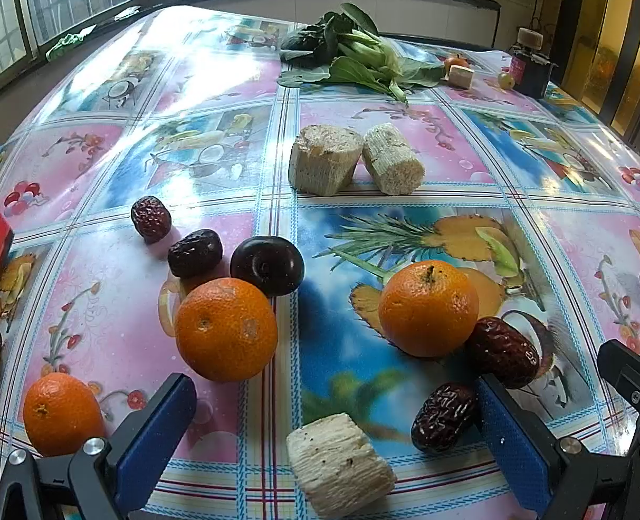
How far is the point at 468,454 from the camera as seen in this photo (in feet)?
0.30

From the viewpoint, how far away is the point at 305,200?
0.583 ft

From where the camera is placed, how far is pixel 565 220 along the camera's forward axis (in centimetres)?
16.8

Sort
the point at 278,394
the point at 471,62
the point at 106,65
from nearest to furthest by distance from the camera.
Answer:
the point at 278,394 < the point at 106,65 < the point at 471,62

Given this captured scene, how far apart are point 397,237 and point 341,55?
0.28 meters

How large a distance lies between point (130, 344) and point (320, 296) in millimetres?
89

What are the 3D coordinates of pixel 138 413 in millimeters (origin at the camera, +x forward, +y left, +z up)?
(78, 55, -44)

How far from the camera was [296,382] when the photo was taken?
0.11 meters

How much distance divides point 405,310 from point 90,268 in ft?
0.55

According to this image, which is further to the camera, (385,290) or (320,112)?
(320,112)

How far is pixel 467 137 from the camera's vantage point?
0.744 ft

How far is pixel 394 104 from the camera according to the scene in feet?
0.87

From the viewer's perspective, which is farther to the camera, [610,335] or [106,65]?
[106,65]

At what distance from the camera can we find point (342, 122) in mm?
238

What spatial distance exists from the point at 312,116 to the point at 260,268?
17.2 cm

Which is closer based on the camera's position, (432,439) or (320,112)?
(432,439)

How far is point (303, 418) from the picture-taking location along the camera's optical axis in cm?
10.5

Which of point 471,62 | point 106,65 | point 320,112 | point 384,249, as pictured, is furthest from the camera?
point 471,62

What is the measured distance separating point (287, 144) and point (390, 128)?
0.08 meters

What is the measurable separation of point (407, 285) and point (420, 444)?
0.05 m

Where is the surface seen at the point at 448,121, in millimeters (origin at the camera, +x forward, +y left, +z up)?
(245, -108, 120)

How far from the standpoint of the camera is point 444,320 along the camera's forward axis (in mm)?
100

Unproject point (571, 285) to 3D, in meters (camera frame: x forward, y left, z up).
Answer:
(0.136, -0.135, -0.011)
